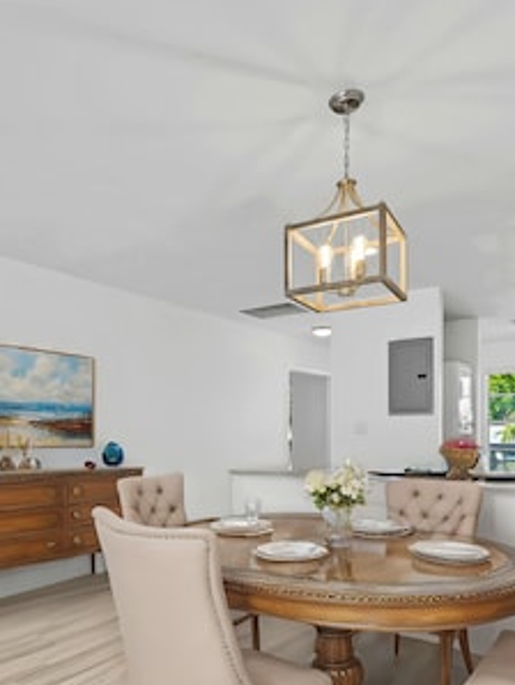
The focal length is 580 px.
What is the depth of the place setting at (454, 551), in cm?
200.8
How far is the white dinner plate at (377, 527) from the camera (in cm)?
253.4
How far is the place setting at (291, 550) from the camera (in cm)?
202.7
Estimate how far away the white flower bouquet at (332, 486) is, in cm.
227.9
